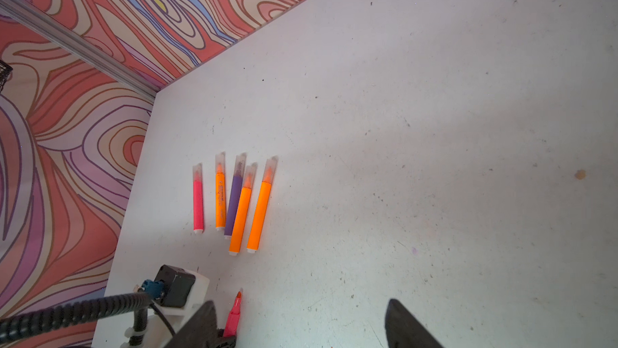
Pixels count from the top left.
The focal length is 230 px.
right of the claw: the translucent pen cap at (241,158)?
No
how far till the fingertips are even with the orange pen at (270,165)
26.8 cm
Do we move right or left to line up with the orange pen at (270,165)?
Left
